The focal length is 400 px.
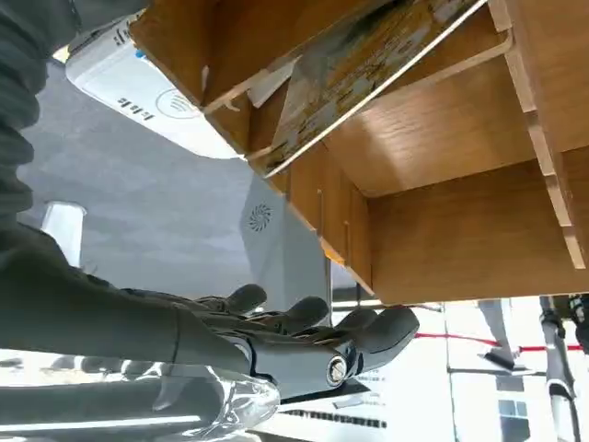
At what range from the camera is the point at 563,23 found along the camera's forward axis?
0.454 ft

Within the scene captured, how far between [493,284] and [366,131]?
9.2cm

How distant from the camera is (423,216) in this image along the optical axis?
211mm

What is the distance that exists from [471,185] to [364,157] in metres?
0.057

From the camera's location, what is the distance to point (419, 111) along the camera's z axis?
6.95 inches

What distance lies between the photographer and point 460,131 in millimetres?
182

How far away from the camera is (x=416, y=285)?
199 millimetres

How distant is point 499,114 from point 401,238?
0.250 feet

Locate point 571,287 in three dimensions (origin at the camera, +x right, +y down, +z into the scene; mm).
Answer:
(114, 27, 161)

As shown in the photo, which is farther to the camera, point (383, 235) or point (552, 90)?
point (383, 235)

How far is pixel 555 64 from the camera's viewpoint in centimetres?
15.1

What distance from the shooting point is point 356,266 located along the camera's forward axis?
20.3cm

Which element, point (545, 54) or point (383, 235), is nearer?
point (545, 54)

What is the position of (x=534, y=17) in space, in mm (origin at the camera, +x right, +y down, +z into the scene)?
(84, -71, 138)

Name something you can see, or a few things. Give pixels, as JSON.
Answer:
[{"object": "wooden box", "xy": [457, 211]}, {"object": "card", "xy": [367, 69]}]

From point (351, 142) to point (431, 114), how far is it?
0.129 ft

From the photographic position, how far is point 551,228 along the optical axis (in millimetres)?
174
